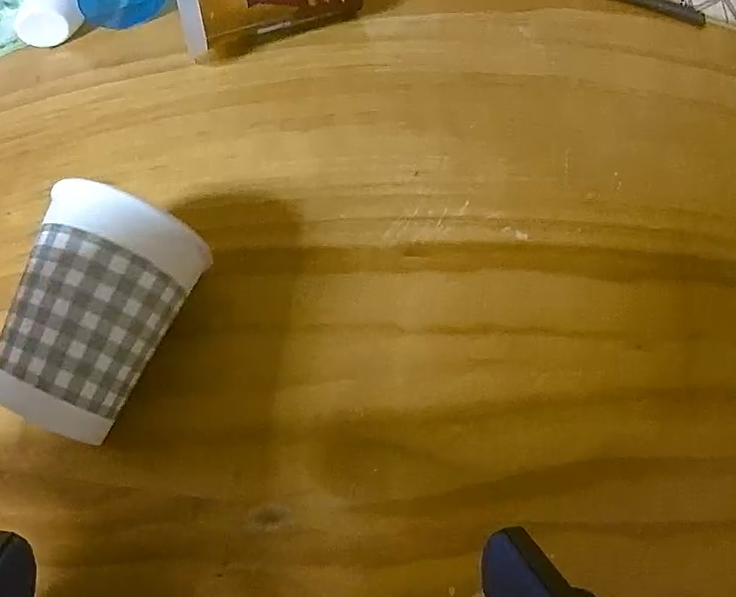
Comparing the spot at pixel (238, 1) with the spot at pixel (289, 370), the object at greater depth is the spot at pixel (238, 1).
The spot at pixel (135, 55) appears at a camera distance of 33.8cm.
The spot at pixel (245, 485) sits 17.9cm from the camera.
A string stretched from the spot at pixel (135, 55) to the spot at pixel (459, 273) would measure 28.9cm.
The vector from the spot at pixel (576, 118) to the spot at pixel (238, 1) has a length of 19.3cm.
distance from the spot at pixel (245, 485) to the spot at pixel (289, 370) is roughly 4.6cm
